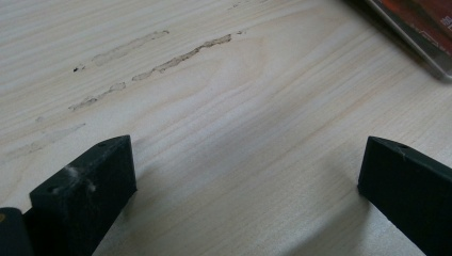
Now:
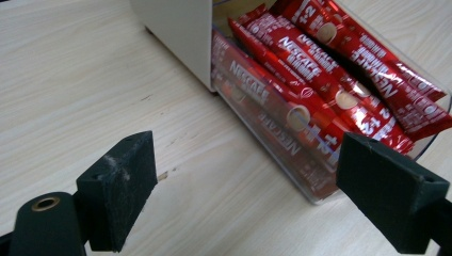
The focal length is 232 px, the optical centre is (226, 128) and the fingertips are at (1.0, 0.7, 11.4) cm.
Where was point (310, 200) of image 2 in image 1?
[443, 76]
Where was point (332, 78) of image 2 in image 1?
out of view
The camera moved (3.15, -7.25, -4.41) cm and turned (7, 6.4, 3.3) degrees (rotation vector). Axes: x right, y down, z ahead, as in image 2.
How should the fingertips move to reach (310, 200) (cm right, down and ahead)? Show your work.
Same point in image 1: (443, 76)
Lens distortion: small
With the camera's turn undone = (443, 76) rotated by (-7, -6.4, -3.3) degrees = (393, 98)
Disparity in y = 98 - 200 = -102 px
Pixels from centre = 98 - 128 = -30 px
Depth = (focal length * move down - pixels from centre * move ahead) / disparity = (232 * (-7.25) - (-30) * (-4.41)) / (-102) = (-1682 - 132.3) / (-102) = -1814.3 / (-102) = 17.8 cm
Right of the camera = (x - centre x) * depth / focal length = (310 - 226) * 17.8 / 232 = 6.4 cm
Down from the camera = (y - centre y) * depth / focal length = (200 - 128) * 17.8 / 232 = 5.5 cm
Offset = (right, down, depth) - fingertips = (6.4, 5.5, 17.8) - (1.0, 0.7, 11.4) = (5.4, 4.8, 6.4) cm
Between the fingers? no
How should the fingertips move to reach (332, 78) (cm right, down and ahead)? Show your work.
Same point in image 1: out of view, so can't triangulate
Depth by eye ≈ 16.2 cm
Right of the camera = (x - centre x) * depth / focal length = (332 - 226) * 16.2 / 232 = 7.4 cm
Down from the camera = (y - centre y) * depth / focal length = (78 - 128) * 16.2 / 232 = -3.5 cm
Offset = (right, down, depth) - fingertips = (7.4, -3.5, 16.2) - (1.0, 0.7, 11.4) = (6.4, -4.2, 4.8) cm
Between the fingers? no
